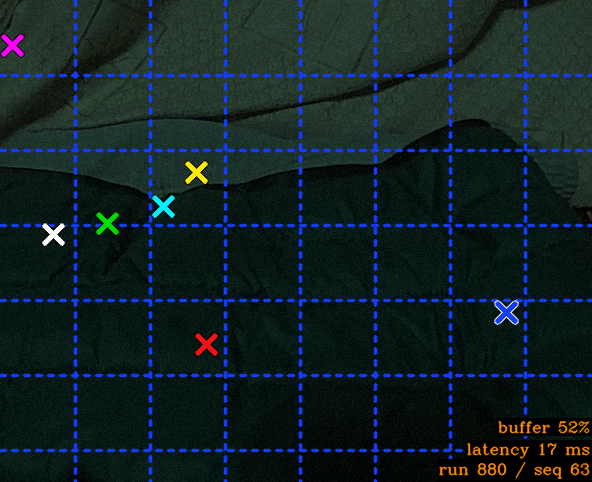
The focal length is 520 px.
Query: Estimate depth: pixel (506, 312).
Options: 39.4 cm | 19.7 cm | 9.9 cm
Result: 19.7 cm
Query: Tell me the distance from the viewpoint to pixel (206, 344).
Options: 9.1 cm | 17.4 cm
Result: 17.4 cm
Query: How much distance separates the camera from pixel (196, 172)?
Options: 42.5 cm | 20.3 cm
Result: 42.5 cm
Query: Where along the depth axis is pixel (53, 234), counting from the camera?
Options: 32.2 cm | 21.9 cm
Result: 21.9 cm
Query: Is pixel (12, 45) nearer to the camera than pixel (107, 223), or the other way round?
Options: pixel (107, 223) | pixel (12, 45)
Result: pixel (107, 223)
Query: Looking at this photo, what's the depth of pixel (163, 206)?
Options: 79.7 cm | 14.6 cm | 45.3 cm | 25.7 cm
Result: 25.7 cm
